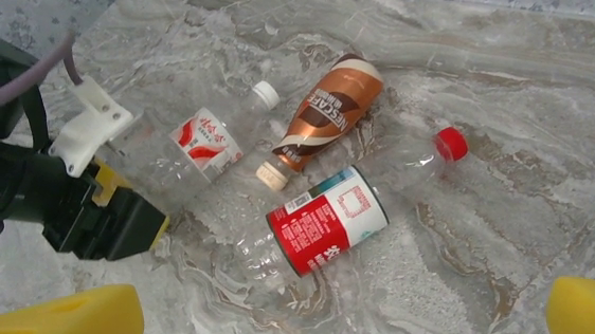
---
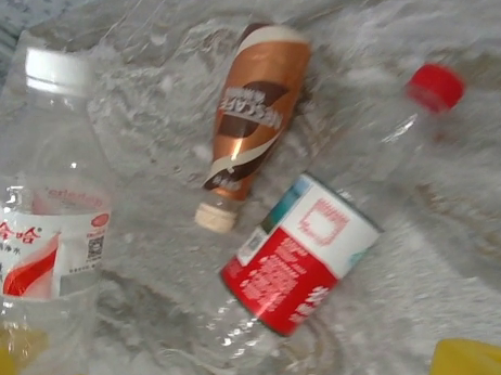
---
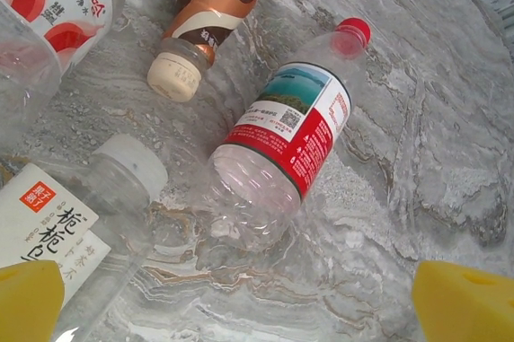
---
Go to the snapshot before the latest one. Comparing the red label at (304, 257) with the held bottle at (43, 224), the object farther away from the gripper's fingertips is the red label.
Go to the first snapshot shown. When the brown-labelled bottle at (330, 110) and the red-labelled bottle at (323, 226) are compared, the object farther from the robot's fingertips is the brown-labelled bottle.
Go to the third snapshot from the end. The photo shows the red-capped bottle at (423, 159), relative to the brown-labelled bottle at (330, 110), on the right.
